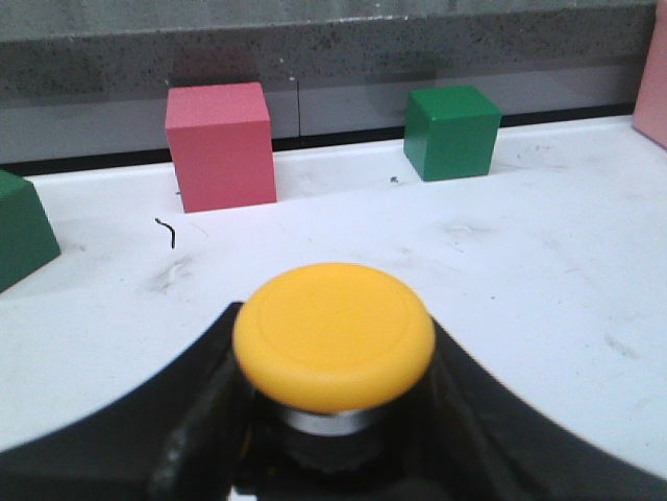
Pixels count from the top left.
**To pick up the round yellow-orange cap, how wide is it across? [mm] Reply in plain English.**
The width of the round yellow-orange cap is 37 millimetres.

